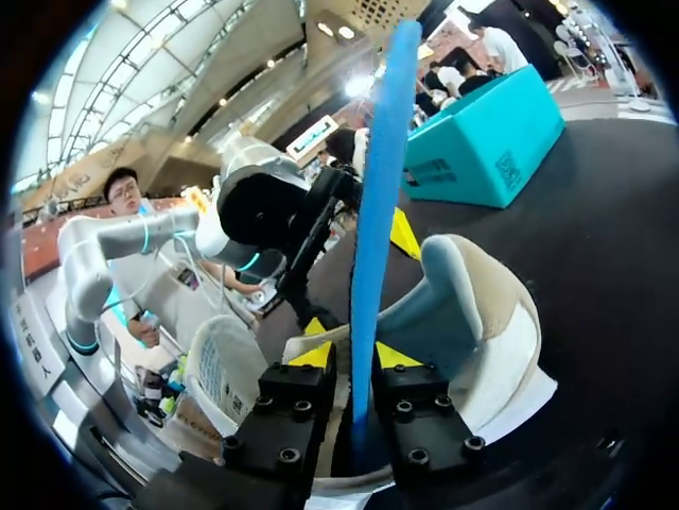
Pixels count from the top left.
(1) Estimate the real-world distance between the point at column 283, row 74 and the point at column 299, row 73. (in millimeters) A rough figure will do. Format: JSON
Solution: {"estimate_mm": 466}
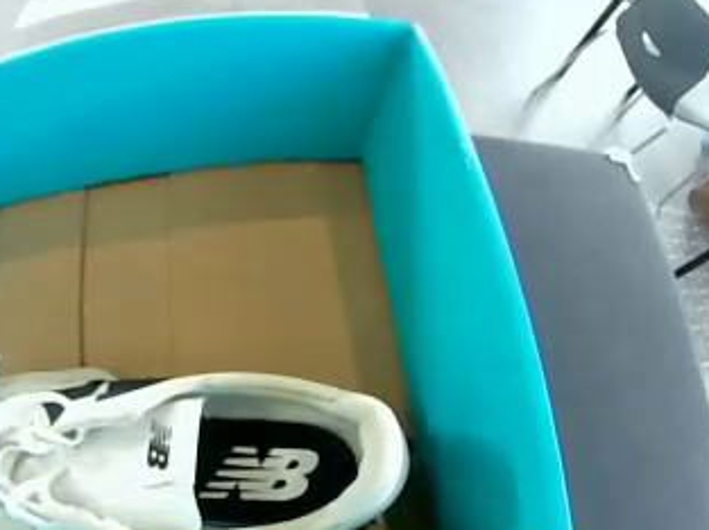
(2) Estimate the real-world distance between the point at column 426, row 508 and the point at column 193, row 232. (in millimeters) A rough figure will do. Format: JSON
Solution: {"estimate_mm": 242}
